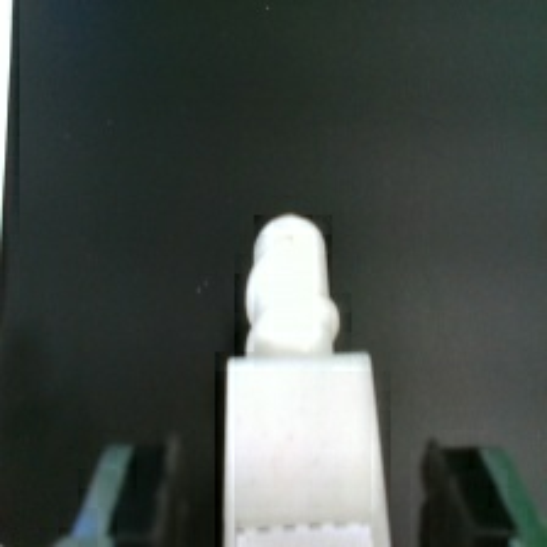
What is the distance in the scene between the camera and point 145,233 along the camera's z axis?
0.128 m

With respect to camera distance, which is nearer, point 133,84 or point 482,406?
point 482,406

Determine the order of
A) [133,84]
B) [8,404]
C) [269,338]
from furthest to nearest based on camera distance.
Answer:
[133,84], [8,404], [269,338]

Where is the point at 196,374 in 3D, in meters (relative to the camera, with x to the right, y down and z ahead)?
(-0.024, 0.017, 0.113)

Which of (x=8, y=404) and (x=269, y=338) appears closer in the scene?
(x=269, y=338)

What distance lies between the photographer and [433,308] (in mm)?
121

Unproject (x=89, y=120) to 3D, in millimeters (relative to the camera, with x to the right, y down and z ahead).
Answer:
(-69, -31, 143)

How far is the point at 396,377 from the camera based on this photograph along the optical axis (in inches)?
4.48

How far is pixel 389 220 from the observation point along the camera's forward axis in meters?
0.132

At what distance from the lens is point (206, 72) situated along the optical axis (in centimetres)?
15.2

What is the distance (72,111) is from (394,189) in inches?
4.68

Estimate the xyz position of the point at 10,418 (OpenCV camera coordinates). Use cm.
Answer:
(-7.4, 2.4, 10.8)

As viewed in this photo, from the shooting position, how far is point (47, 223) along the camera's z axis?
0.128 meters

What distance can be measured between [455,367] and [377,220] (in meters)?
0.036

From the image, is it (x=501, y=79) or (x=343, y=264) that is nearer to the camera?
(x=343, y=264)

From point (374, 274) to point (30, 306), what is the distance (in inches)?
4.23

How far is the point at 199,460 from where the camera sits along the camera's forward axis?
0.105 metres

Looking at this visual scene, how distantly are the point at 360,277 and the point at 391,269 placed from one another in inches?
0.42

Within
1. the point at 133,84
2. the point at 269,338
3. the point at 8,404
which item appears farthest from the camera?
the point at 133,84

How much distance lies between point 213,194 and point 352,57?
6.6 centimetres

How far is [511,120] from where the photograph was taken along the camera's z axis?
14.7cm

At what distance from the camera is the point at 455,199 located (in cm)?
13.5

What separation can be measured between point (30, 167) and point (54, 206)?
1.5 cm
